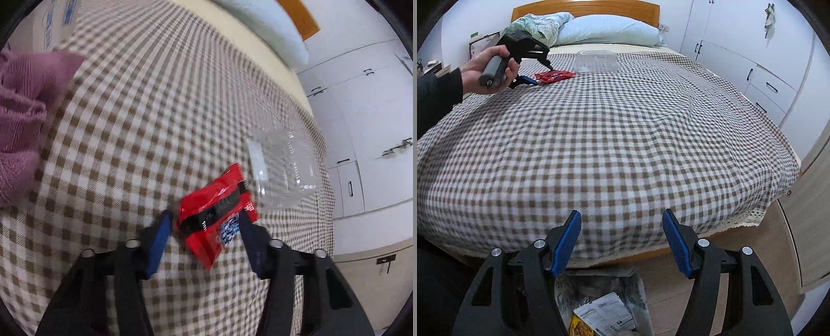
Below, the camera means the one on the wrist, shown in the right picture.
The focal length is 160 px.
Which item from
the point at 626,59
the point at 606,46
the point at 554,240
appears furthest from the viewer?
the point at 606,46

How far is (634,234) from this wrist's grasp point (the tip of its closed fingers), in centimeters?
4.0

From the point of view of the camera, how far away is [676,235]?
8.9 centimetres

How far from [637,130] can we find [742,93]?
4.470 ft

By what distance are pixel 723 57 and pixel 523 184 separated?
1754 millimetres

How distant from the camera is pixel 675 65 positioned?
0.60 m

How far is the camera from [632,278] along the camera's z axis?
1.123 feet

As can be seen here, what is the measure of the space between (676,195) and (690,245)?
3.44 inches

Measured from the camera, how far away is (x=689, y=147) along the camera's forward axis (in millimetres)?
205

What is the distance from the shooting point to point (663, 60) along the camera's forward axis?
0.63m

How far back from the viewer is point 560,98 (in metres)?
0.25

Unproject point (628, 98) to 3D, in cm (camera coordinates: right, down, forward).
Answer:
(1.2, -13.7, 27.7)

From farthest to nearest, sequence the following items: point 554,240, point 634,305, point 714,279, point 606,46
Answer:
point 606,46 > point 634,305 > point 554,240 > point 714,279

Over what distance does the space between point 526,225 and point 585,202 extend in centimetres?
6.5

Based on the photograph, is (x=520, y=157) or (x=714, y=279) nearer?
(x=714, y=279)

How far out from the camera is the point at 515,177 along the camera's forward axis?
0.447 ft

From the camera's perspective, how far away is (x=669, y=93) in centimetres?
33.3

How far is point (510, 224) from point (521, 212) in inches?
0.80

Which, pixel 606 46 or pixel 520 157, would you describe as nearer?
pixel 520 157

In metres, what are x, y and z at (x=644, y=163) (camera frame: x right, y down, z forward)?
(0.024, -0.010, 0.175)

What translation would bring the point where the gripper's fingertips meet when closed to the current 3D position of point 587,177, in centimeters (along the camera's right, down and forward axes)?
(-3.5, -3.1, 2.3)

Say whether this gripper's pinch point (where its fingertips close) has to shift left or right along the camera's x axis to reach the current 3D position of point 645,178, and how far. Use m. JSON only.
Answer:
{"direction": "right", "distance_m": 0.024}

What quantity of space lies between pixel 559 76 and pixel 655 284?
698 millimetres

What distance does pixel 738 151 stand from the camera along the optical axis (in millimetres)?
225

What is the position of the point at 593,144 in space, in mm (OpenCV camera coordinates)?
(-33, -32, 182)

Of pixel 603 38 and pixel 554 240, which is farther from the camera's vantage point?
pixel 603 38

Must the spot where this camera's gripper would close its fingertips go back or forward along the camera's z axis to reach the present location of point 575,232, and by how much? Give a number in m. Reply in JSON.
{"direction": "back", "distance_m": 0.025}
